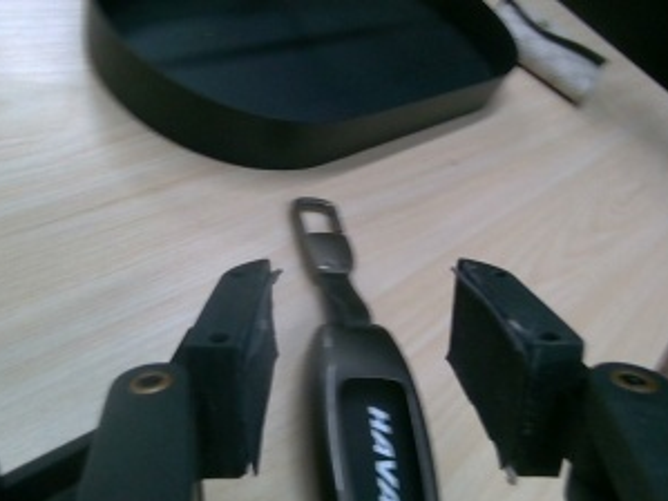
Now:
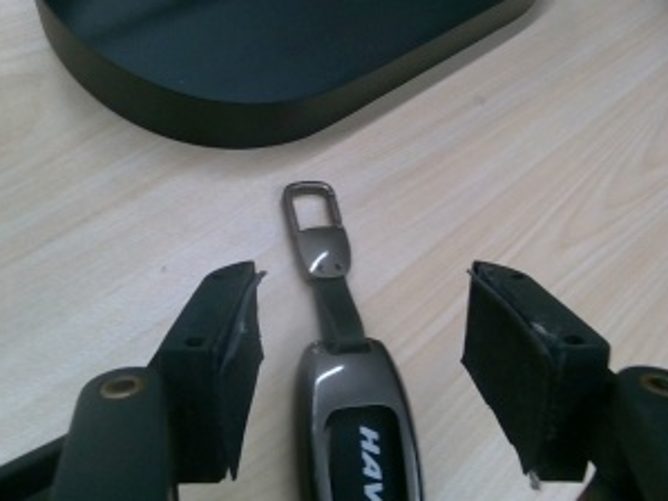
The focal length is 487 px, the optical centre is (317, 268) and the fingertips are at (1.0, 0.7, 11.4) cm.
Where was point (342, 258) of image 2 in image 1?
[346, 258]
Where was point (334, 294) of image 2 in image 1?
[341, 286]
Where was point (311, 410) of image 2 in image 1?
[324, 378]
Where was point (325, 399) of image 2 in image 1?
[337, 368]
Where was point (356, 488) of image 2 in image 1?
[368, 464]
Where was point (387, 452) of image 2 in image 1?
[398, 430]
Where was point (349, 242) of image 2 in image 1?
[351, 248]
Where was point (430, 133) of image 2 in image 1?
[414, 180]
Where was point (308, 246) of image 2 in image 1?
[316, 246]
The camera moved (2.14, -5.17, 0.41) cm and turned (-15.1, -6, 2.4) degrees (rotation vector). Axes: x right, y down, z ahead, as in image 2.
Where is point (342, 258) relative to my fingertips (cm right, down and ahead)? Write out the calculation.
In image 1: (346, 258)
Lens distortion: small
Corrected for the turn = (346, 258) rotated by (15.1, 6, -2.4) degrees = (397, 122)
Shift in y = 122 - 258 = -136 px
Pixels from centre = 122 - 268 = -146 px
Depth = (focal length × move down - pixels from centre × move ahead) / shift = (487 × (-5.17) - (-146) × 0.41) / (-136) = (-2517.79 - (-59.86)) / (-136) = -2457.93 / (-136) = 18.1 cm
Right of the camera = (x - centre x) × depth / focal length = (342 - 317) × 18.1 / 487 = 0.9 cm
Down from the camera = (y - centre y) × depth / focal length = (258 - 268) × 18.1 / 487 = -0.4 cm
From the fingertips = (right, down, depth) - fingertips = (0.9, -0.4, 18.1) - (1.0, 0.7, 11.4) = (-0.1, -1.1, 6.7) cm
Between the fingers? no
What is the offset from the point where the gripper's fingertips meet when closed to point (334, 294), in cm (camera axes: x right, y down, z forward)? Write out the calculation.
In image 1: (341, 286)
Lens distortion: small
Corrected for the turn = (341, 286) rotated by (15.1, 6, -2.4) degrees = (392, 153)
Shift in y = 153 - 294 = -141 px
Pixels from centre = 153 - 268 = -115 px
Depth = (focal length × move down - pixels from centre × move ahead) / shift = (487 × (-5.17) - (-115) × 0.41) / (-141) = (-2517.79 - (-47.15)) / (-141) = -2470.64 / (-141) = 17.5 cm
Right of the camera = (x - centre x) × depth / focal length = (334 - 317) × 17.5 / 487 = 0.6 cm
Down from the camera = (y - centre y) × depth / focal length = (294 - 268) × 17.5 / 487 = 0.9 cm
From the fingertips = (right, down, depth) - fingertips = (0.6, 0.9, 17.5) - (1.0, 0.7, 11.4) = (-0.4, 0.2, 6.1) cm
Between the fingers? no
